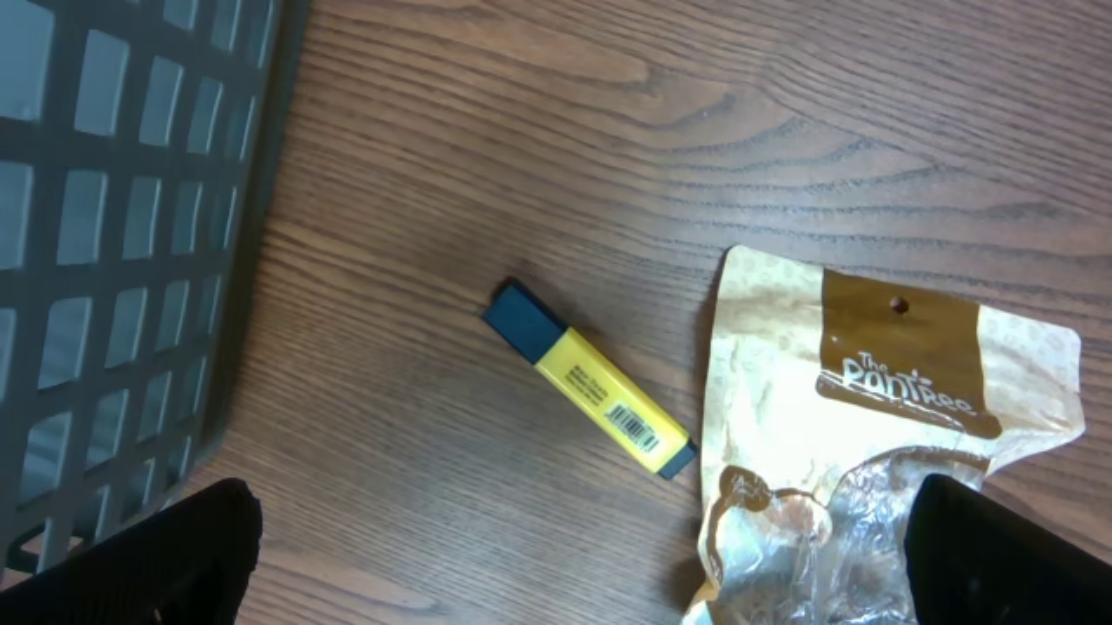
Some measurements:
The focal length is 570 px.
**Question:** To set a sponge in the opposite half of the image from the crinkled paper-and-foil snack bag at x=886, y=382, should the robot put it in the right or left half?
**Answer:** left

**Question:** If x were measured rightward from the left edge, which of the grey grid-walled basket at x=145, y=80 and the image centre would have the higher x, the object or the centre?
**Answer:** the centre

